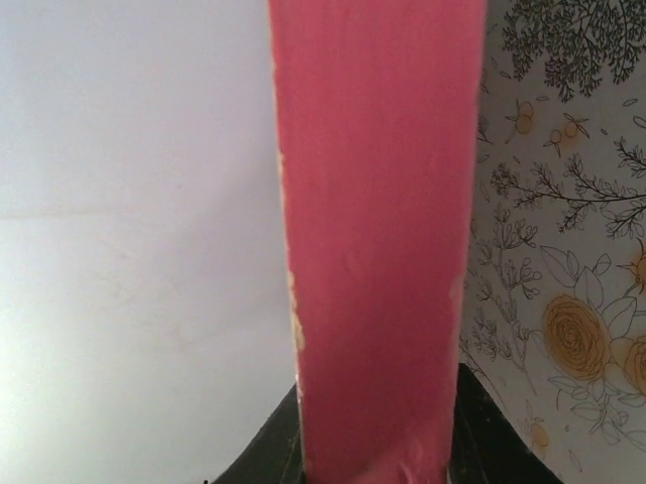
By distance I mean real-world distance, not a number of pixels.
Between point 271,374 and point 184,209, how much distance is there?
14.74 inches

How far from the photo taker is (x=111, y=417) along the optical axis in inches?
32.39

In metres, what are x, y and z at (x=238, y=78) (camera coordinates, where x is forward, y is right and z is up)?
(0.741, -0.139, 0.274)

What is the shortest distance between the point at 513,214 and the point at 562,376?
0.084m

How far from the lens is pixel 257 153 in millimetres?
778

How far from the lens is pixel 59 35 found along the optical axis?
66.7cm

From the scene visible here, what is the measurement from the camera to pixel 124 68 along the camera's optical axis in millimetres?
697

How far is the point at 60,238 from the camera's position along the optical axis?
2.404 ft

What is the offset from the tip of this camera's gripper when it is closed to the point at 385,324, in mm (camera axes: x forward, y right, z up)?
(-39, -3, 24)

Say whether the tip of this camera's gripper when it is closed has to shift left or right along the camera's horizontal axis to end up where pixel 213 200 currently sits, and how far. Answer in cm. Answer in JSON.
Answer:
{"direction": "left", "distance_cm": 20.0}

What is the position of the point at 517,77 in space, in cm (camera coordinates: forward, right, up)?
(20.4, 9.5, 8.1)

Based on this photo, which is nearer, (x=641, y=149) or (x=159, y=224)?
(x=641, y=149)

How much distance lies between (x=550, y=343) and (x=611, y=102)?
0.373ft

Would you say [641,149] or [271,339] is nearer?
[641,149]

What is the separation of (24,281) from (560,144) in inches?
31.79

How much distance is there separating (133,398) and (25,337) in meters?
0.206

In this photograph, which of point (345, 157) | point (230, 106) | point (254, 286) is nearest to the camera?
point (345, 157)

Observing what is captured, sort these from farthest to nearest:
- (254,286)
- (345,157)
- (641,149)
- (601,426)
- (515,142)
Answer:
1. (254,286)
2. (515,142)
3. (601,426)
4. (641,149)
5. (345,157)

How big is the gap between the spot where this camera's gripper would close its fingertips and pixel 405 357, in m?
0.043

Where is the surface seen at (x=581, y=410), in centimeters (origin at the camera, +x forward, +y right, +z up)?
(18.7, 11.9, -7.8)

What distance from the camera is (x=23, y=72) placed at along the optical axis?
0.667 meters

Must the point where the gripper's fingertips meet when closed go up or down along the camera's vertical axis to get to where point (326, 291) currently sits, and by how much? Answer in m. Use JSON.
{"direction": "up", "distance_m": 0.028}

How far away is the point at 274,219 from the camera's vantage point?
32.06 inches

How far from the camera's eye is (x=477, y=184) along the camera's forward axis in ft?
0.804

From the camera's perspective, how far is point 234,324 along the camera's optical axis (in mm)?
846

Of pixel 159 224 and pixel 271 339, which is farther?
pixel 271 339
